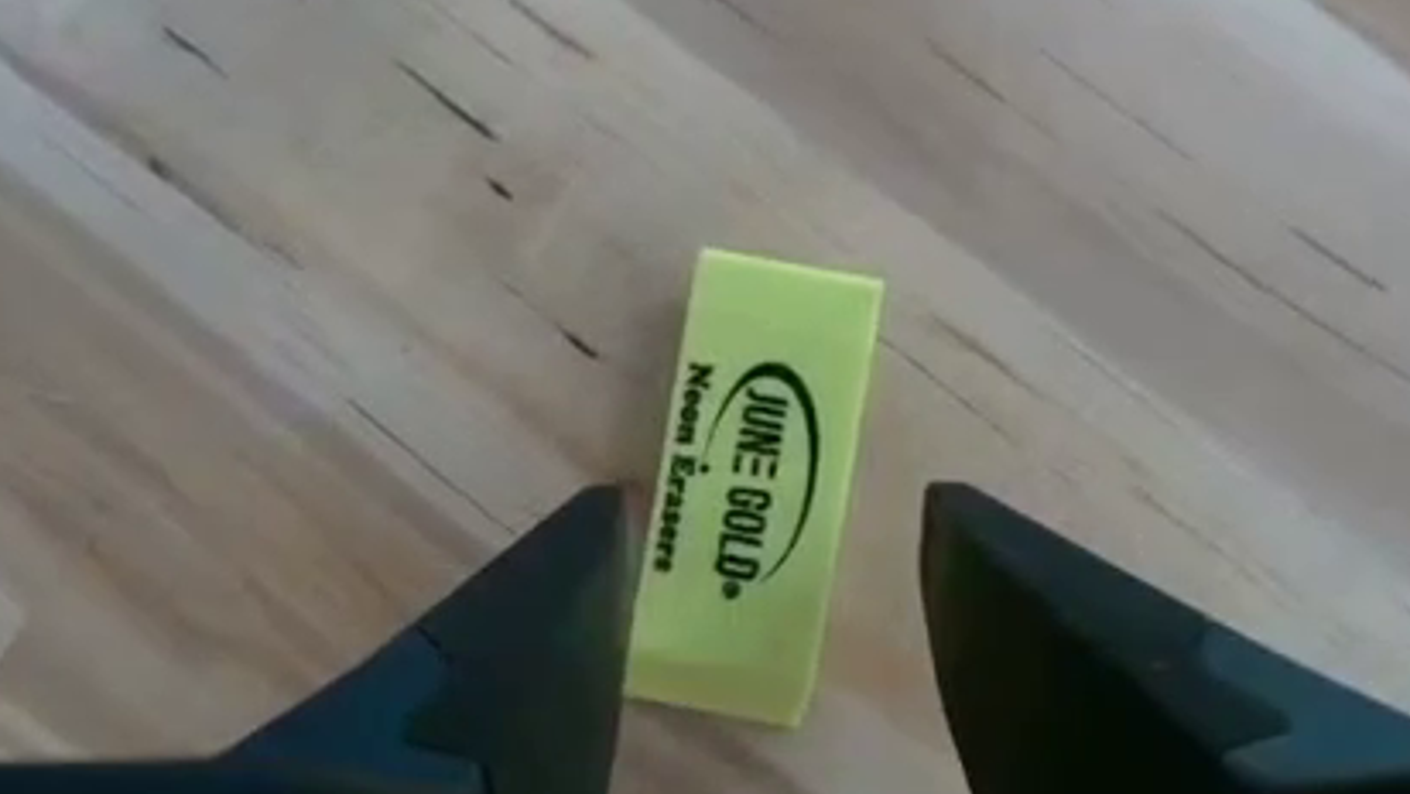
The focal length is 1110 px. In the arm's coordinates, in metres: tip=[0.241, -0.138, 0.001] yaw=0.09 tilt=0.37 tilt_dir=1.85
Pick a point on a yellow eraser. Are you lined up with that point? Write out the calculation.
Yellow eraser: pixel (761, 450)
Going straight down, the gripper lands at: (788, 519)
Error right in the image ≈ -0.003 m
Error up in the image ≈ 0.007 m
Image right, in the arm's axes = (cos(yaw), sin(yaw)) = (cos(0.09), sin(0.09)) = (0.996, 0.090)
Image up, in the arm's axes = (-sin(yaw), cos(yaw)) = (-0.090, 0.996)
Move = error right × image right + error up × image up = -0.003 × (0.996, 0.090) + 0.007 × (-0.090, 0.996) = (-0.004, 0.007) m
Goal = tip + move = (0.241, -0.138) + (-0.004, 0.007) = (0.237, -0.131) m
Distance to move = √((-0.004)² + 0.007²) = 0.008 m
Lined up (within 0.02 m)? 0.008 < 0.02, so yes
